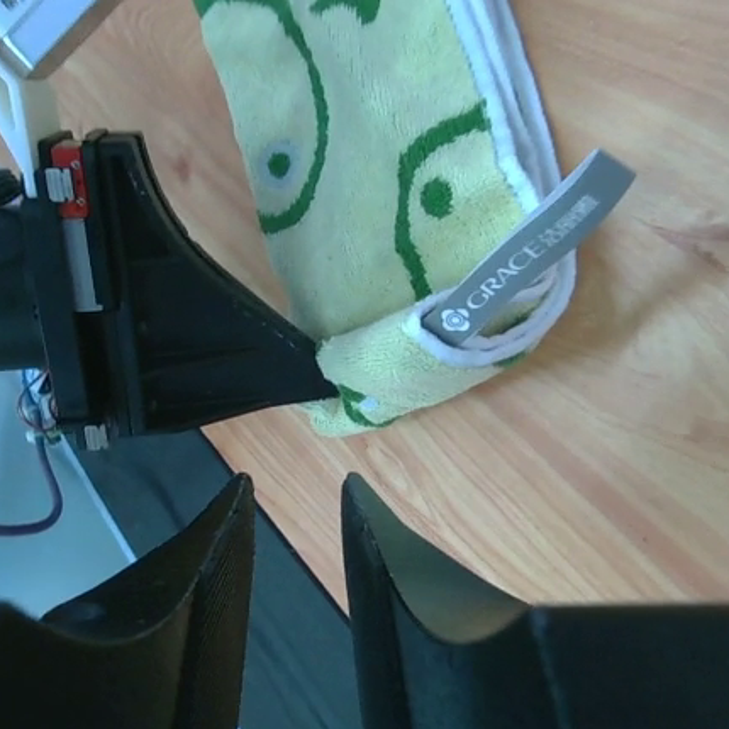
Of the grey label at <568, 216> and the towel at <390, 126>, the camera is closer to the grey label.
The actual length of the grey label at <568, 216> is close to 6.5cm.
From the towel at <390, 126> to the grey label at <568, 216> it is 8.8cm.
